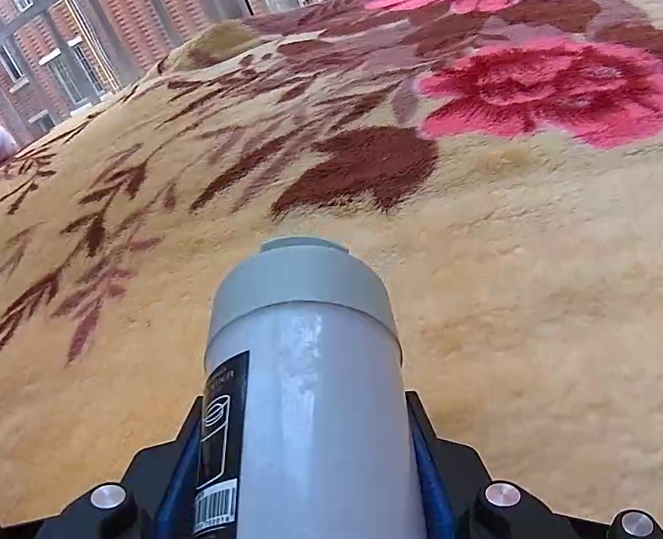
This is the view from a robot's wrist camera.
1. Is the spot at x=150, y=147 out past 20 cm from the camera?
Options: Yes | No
Yes
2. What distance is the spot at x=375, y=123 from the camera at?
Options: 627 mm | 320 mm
320 mm
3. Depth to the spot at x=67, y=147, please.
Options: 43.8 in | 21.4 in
21.4 in
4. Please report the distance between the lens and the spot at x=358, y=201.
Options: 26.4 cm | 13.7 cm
26.4 cm
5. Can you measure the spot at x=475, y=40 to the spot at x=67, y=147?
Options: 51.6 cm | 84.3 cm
51.6 cm
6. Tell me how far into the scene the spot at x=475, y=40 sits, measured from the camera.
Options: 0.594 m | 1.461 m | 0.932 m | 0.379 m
0.379 m
